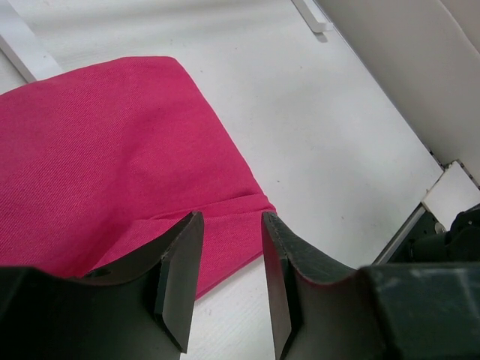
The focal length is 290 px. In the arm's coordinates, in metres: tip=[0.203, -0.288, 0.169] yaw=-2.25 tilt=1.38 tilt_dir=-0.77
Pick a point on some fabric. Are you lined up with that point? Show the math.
Fabric: pixel (115, 148)
Spot straight below the gripper: (165, 271)
Gap right in the image ≈ -0.065 m
Gap up in the image ≈ 0.094 m
Image right, in the arm's axes = (cos(yaw), sin(yaw)) = (cos(-2.25), sin(-2.25)) = (-0.628, -0.778)
Image up, in the arm's axes = (-sin(yaw), cos(yaw)) = (0.778, -0.628)
Move = gap right × image right + gap up × image up = -0.065 × (-0.628, -0.778) + 0.094 × (0.778, -0.628) = (0.114, -0.008) m
New position = tip + move = (0.203, -0.288) + (0.114, -0.008) = (0.317, -0.296) m
Length of the move = √(0.114² + (-0.008)²) = 0.114 m
Lined up (within 0.02 m)? 0.114 ≥ 0.02, so no
